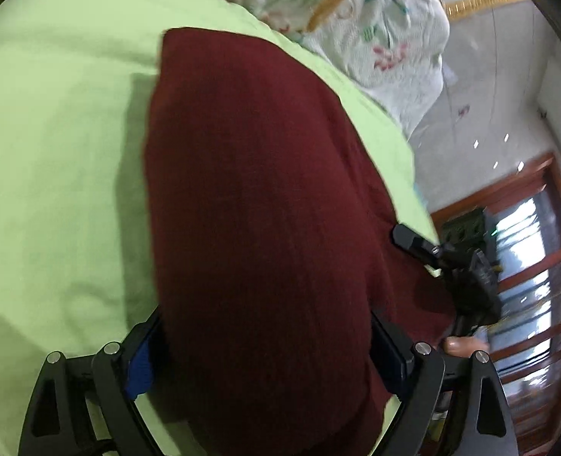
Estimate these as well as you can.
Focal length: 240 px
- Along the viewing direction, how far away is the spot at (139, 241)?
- Roughly 4.0 inches
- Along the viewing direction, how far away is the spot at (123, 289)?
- Roughly 3.5 inches
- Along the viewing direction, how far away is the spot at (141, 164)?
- Roughly 4.4 inches
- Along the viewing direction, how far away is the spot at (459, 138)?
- Roughly 47.6 inches
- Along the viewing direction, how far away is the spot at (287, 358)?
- Roughly 2.6 inches
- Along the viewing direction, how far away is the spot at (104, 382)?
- Roughly 1.7 inches
